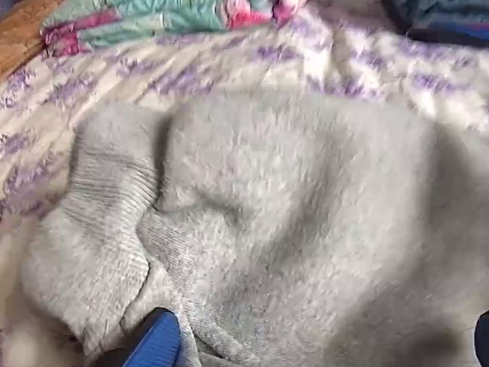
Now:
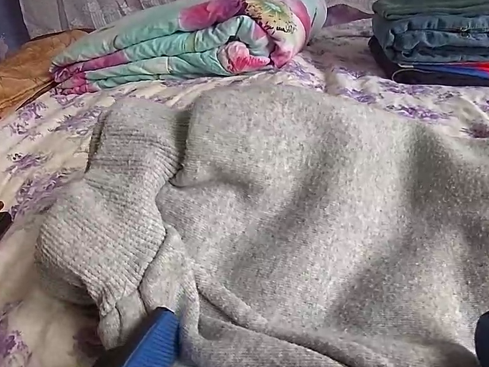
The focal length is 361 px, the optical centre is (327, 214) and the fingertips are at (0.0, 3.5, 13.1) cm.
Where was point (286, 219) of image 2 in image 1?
[282, 247]
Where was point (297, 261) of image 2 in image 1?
[292, 298]
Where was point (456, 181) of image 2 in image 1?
[476, 198]
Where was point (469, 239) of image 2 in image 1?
[487, 266]
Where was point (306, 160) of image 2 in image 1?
[305, 176]
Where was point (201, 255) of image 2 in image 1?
[189, 288]
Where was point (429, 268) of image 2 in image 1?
[440, 301]
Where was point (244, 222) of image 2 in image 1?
[236, 249]
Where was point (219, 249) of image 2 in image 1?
[208, 280]
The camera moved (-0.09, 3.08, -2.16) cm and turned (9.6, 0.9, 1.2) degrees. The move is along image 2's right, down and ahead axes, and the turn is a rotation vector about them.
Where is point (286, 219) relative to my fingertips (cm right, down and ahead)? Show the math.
In image 1: (282, 247)
Lens distortion: small
Corrected for the turn = (282, 247) rotated by (-9.6, -0.9, -1.2) degrees = (276, 311)
Disparity in y = 311 - 219 = 92 px
Pixels from centre = 311 - 214 = 97 px
Depth = (focal length * move down - pixels from centre * move ahead) / disparity = (361 * 3.08 - 97 * (-2.16)) / 92 = (1111.88 - (-209.52)) / 92 = 1321.4 / 92 = 14.4 cm
Right of the camera = (x - centre x) * depth / focal length = (286 - 327) * 14.4 / 361 = -1.6 cm
Down from the camera = (y - centre y) * depth / focal length = (219 - 214) * 14.4 / 361 = 0.2 cm
Offset = (right, down, depth) - fingertips = (-1.6, 0.2, 14.4) - (0.0, 3.5, 13.1) = (-1.6, -3.3, 1.3) cm
Would the fingertips close on that exact spot? no
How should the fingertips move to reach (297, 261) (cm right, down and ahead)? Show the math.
In image 1: (292, 298)
Lens distortion: small
Corrected for the turn = (292, 298) rotated by (-9.6, -0.9, -1.2) degrees = (287, 366)
Disparity in y = 366 - 261 = 105 px
Pixels from centre = 366 - 214 = 152 px
Depth = (focal length * move down - pixels from centre * move ahead) / disparity = (361 * 3.08 - 152 * (-2.16)) / 105 = (1111.88 - (-328.32)) / 105 = 1440.2 / 105 = 13.7 cm
Right of the camera = (x - centre x) * depth / focal length = (297 - 327) * 13.7 / 361 = -1.1 cm
Down from the camera = (y - centre y) * depth / focal length = (261 - 214) * 13.7 / 361 = 1.8 cm
Offset = (right, down, depth) - fingertips = (-1.1, 1.8, 13.7) - (0.0, 3.5, 13.1) = (-1.1, -1.7, 0.6) cm
Would the fingertips close on that exact spot? maybe
